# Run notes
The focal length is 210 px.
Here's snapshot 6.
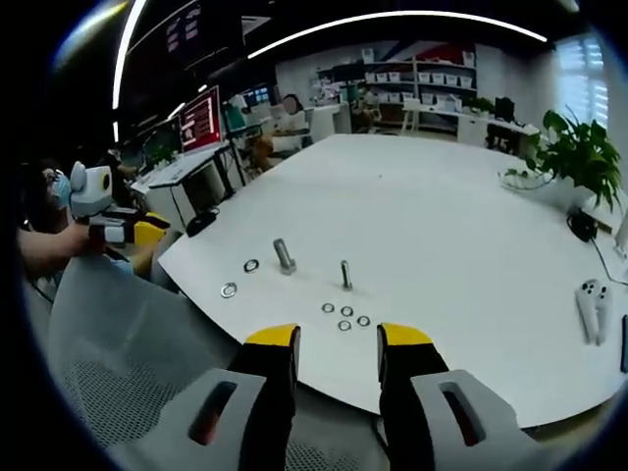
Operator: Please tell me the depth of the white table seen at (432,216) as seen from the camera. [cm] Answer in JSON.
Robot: {"value_cm": 44}
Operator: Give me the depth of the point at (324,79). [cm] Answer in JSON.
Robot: {"value_cm": 424}
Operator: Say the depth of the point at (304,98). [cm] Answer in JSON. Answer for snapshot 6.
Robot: {"value_cm": 473}
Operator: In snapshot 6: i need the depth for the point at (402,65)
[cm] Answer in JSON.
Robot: {"value_cm": 380}
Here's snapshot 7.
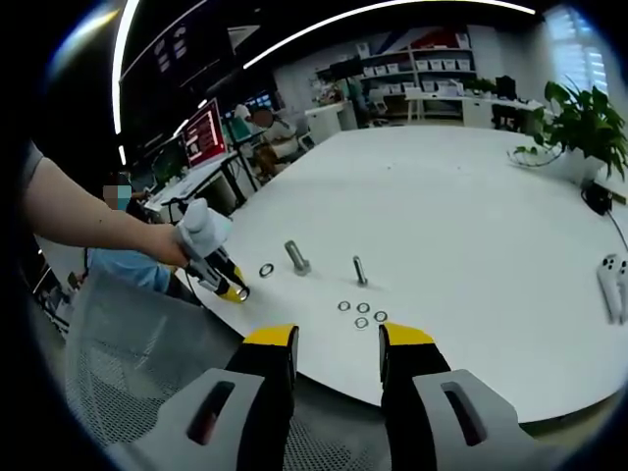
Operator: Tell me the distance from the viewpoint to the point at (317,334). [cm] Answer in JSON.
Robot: {"value_cm": 27}
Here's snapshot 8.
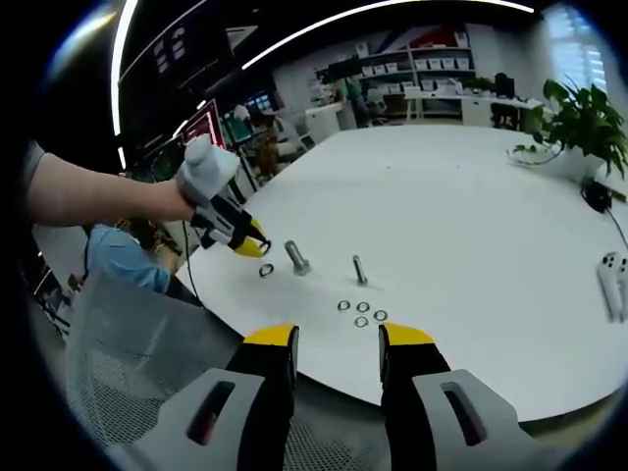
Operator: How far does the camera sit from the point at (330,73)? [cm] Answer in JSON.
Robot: {"value_cm": 333}
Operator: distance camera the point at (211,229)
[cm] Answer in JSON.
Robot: {"value_cm": 26}
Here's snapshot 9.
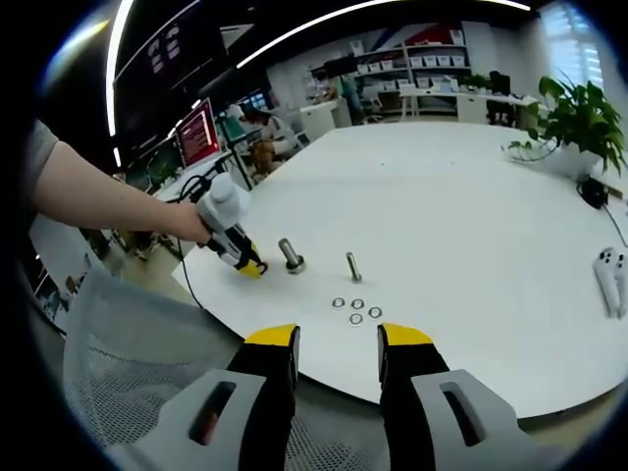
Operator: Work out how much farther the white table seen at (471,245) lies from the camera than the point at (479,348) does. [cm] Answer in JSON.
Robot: {"value_cm": 12}
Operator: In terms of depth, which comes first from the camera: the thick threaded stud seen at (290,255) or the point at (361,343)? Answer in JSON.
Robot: {"value": "point at (361,343)"}
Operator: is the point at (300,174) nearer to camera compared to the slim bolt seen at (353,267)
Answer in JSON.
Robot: {"value": false}
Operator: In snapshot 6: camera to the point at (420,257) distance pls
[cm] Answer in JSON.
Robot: {"value_cm": 35}
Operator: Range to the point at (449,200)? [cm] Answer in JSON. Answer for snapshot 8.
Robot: {"value_cm": 41}
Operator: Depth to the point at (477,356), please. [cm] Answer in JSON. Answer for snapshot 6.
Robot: {"value_cm": 19}
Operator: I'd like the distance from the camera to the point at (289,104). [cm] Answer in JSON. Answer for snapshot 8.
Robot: {"value_cm": 492}
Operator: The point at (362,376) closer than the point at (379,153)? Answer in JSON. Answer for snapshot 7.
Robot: {"value": true}
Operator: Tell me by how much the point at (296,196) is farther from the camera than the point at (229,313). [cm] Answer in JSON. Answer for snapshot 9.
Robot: {"value_cm": 27}
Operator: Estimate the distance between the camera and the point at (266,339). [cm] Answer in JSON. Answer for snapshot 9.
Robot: {"value_cm": 9}
